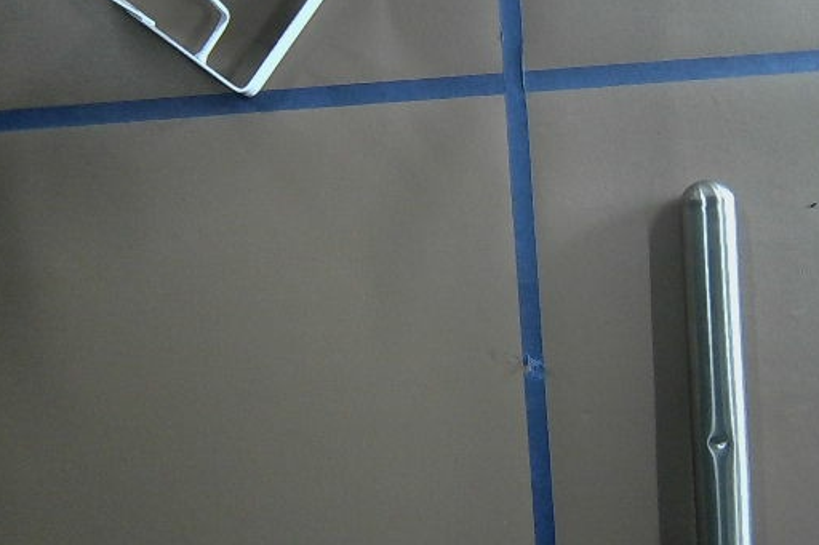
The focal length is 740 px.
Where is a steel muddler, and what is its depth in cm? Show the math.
Location: (719, 411)
Edges: (692, 410), (748, 409)
Size in pixels = sqrt((748 - 692)^2 + (410 - 409)^2) = 56 px
True size ≈ 2.6 cm
Depth = focal length * true size / size in pixels = 740 * 2.6 / 56 = 34.4 cm
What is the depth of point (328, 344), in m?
0.351
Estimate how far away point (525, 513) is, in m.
0.357
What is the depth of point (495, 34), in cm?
34.1
